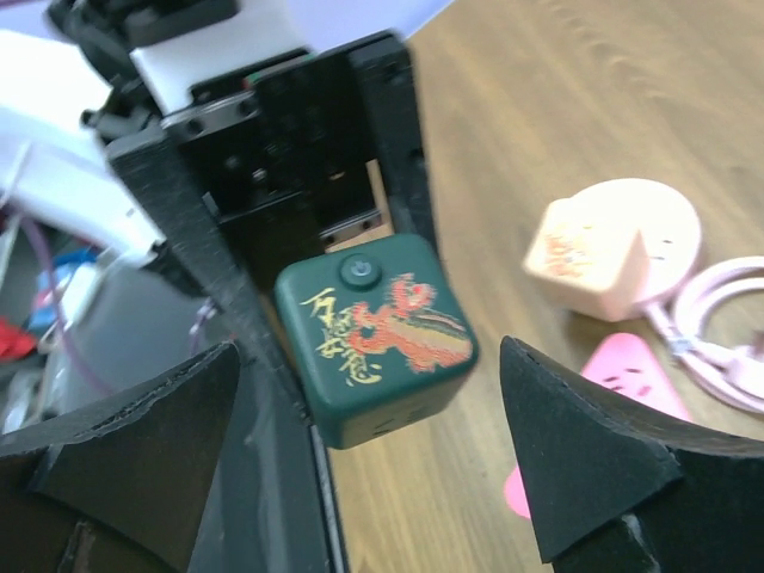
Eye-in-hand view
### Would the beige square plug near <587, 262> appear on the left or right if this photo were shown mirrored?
Left.

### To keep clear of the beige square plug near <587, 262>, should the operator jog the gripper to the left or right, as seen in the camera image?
Left.

